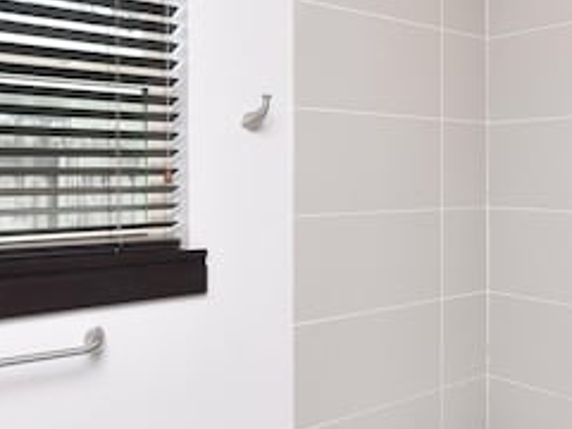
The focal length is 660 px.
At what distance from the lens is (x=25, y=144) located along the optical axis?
4.73 ft

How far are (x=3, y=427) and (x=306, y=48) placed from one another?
42.6 inches

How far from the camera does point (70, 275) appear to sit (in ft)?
4.77

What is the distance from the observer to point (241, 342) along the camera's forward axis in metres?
1.69

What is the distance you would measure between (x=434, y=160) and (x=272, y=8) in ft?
2.29

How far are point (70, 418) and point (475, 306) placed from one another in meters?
1.26

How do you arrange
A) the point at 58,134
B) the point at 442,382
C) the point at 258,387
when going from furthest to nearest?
the point at 442,382 > the point at 258,387 > the point at 58,134

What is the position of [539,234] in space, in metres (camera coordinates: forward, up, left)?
(1.98, -0.06, -0.80)

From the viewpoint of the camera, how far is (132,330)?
1.54m

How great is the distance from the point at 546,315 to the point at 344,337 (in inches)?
25.7

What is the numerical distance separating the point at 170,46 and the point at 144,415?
33.2 inches

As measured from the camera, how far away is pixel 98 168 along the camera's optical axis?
1.51m

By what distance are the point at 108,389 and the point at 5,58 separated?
2.37 feet

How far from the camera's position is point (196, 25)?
1.56m

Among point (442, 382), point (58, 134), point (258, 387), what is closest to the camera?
point (58, 134)

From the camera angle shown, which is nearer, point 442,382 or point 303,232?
point 303,232

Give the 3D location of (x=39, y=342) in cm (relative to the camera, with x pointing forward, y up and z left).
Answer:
(144, -25, 48)

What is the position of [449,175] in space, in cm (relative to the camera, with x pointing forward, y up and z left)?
(204, 13, -53)

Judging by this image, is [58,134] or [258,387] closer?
[58,134]

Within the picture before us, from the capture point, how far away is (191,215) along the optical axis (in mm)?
1597

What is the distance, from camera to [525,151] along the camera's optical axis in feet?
6.58

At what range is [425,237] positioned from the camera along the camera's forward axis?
2.00 meters

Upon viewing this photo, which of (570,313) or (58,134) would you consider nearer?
(58,134)
